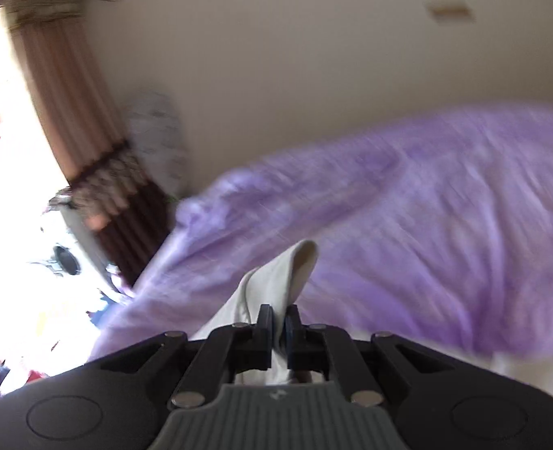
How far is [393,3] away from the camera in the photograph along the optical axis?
4.041ft

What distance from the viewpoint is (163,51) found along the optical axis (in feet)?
5.374

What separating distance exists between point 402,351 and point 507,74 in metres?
1.933

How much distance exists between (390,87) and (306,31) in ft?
1.848

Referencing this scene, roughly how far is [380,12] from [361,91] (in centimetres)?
49.2

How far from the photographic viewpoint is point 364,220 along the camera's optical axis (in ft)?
2.102

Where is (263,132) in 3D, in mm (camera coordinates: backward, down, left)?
(-1834, -573, 83)

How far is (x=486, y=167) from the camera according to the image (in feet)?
1.966

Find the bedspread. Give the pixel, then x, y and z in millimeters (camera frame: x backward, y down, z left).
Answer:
[445,218], at (-534, -16, -331)

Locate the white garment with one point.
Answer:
(282, 275)

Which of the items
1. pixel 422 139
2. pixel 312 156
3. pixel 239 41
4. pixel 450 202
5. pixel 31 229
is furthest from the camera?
pixel 31 229

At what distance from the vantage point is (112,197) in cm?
153.8

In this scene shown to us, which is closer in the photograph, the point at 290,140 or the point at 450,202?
the point at 450,202

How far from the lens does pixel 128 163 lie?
5.746 ft

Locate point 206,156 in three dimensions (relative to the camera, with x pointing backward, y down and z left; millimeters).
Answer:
(-1998, -468, 472)

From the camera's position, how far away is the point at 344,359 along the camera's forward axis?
0.073 metres

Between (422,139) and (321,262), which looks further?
(422,139)

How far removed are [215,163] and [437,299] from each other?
1826 millimetres

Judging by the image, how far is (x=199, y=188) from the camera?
6.996 feet
